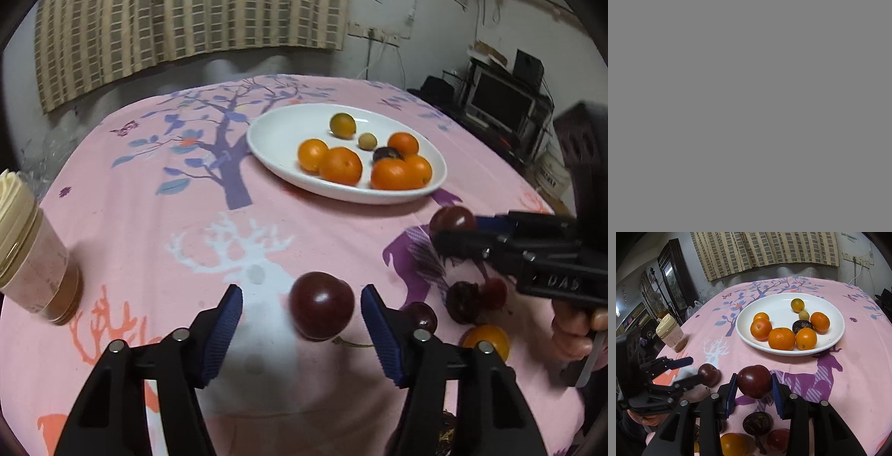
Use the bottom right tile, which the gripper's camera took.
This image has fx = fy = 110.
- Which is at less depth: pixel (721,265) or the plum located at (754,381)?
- The plum located at (754,381) sits closer.
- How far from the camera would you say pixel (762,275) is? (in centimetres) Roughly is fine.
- 89 cm or so.
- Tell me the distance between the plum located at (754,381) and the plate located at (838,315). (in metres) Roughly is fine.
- Straight line: 0.24 m.
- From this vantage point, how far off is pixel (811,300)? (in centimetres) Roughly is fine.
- That's 26 cm.
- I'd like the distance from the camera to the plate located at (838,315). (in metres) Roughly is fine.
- Somewhere near 0.18 m.
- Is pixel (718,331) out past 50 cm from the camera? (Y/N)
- N
